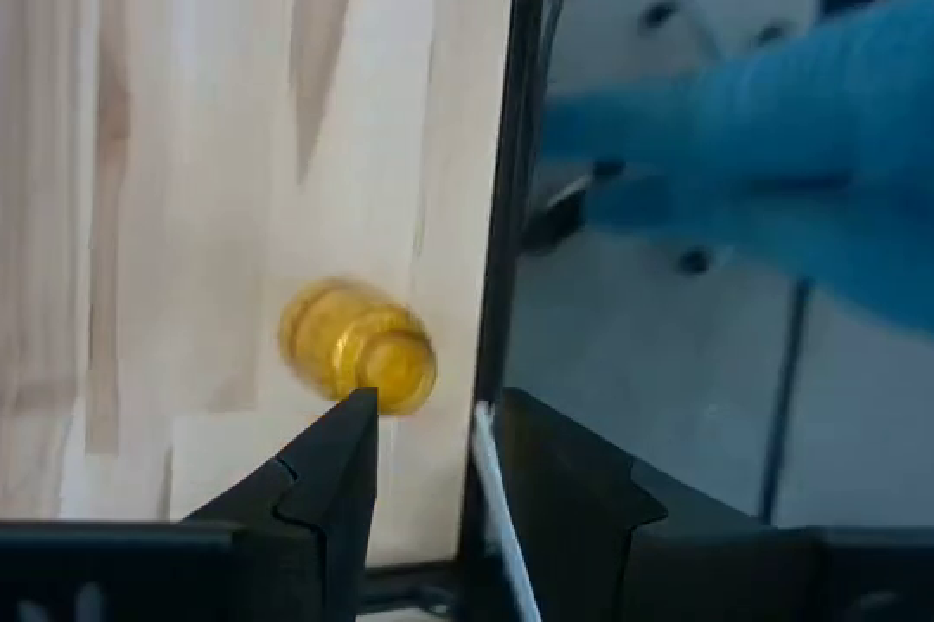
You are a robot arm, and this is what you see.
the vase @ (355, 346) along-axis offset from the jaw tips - 13.0 centimeters.
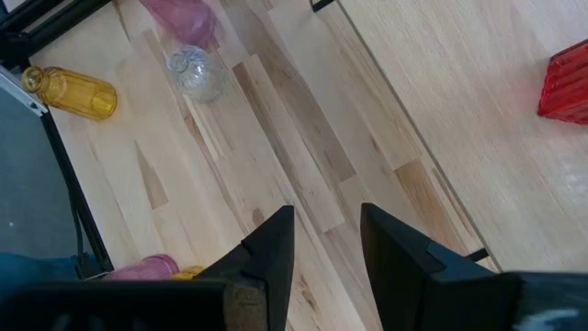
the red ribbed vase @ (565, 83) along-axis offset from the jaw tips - 13.3 centimeters.
